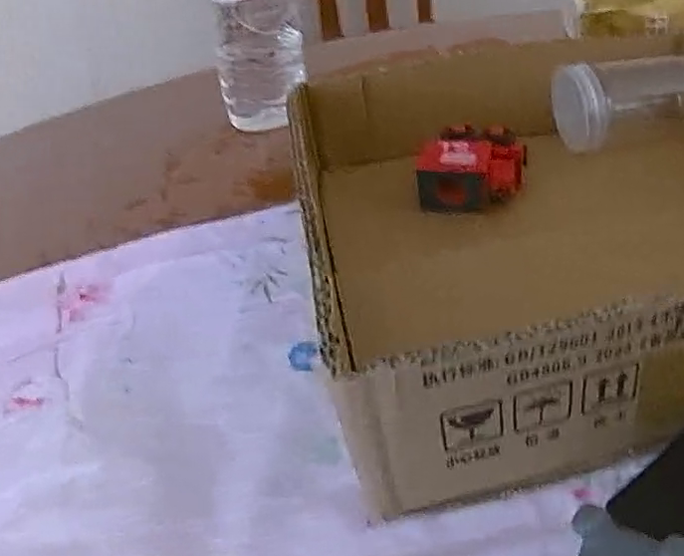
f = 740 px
Query: Find the distance between point (475, 119) and the camera.
a. 0.797 metres b. 1.466 metres c. 0.235 metres d. 0.433 metres
Result: d.
Query: Pick the nearer of point (152, 407) and point (356, 491).
a. point (152, 407) b. point (356, 491)
Result: b.
Query: Is point (565, 510) further back in the scene than point (124, 287)?
a. Yes b. No
Result: b.
Query: Tell me the distance from the viewpoint to point (513, 392).
a. 0.224 metres b. 0.125 metres
Result: a.
